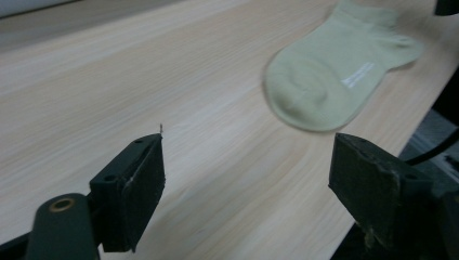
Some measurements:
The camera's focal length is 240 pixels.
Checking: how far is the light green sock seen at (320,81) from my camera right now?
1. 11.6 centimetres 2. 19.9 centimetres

2.

